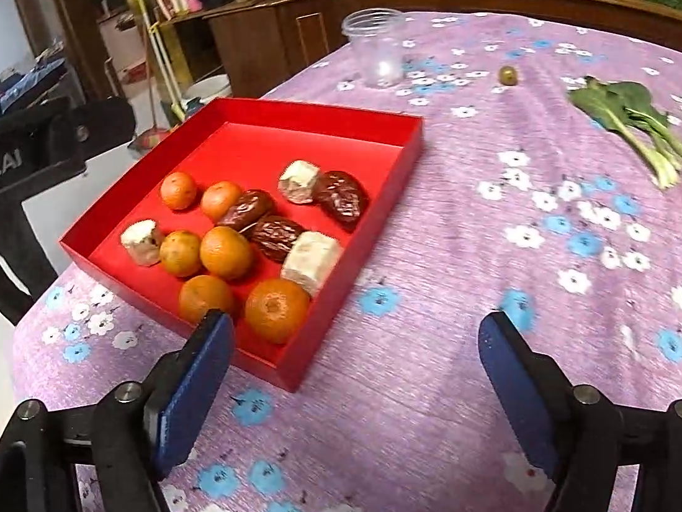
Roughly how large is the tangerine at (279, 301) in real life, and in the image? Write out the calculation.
Actual span ≈ 3.6 cm
Endpoints: (259, 336), (292, 281)
Apparent span = √((292 − 259)² + (336 − 281)²) = 64 px
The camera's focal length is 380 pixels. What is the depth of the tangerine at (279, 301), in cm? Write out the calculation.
Distance = focal length × actual span ÷ apparent span = 380 × 3.6 ÷ 64 = 21.4 cm
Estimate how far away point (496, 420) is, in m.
0.157
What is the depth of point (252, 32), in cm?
148.8
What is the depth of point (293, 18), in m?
1.416
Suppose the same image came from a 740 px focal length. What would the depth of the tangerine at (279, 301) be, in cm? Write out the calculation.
Distance = focal length × actual span ÷ apparent span = 740 × 3.6 ÷ 64 = 41.6 cm
